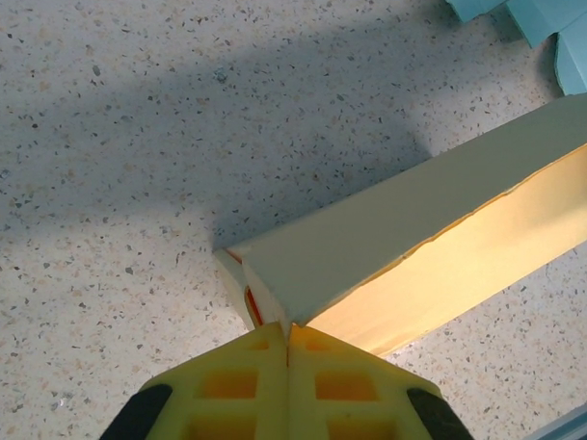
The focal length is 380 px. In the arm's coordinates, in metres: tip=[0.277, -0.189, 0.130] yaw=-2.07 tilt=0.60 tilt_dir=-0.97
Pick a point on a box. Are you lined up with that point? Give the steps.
Box: pixel (401, 238)
Where the gripper would land if lowered straight down: (229, 286)
Gap right in the image ≈ 0.030 m
Gap up in the image ≈ 0.027 m
Image right, in the arm's axes = (cos(yaw), sin(yaw)) = (cos(-2.07), sin(-2.07)) = (-0.479, -0.878)
Image up, in the arm's axes = (-sin(yaw), cos(yaw)) = (0.878, -0.479)
Move = gap right * image right + gap up * image up = 0.030 * (-0.479, -0.878) + 0.027 * (0.878, -0.479) = (0.009, -0.039) m
Goal = tip + move = (0.277, -0.189) + (0.009, -0.039) = (0.286, -0.228) m
Length of the move = sqrt(0.009^2 + (-0.039)^2) = 0.040 m
Lined up (within 0.02 m)? 0.040 >= 0.02, so no
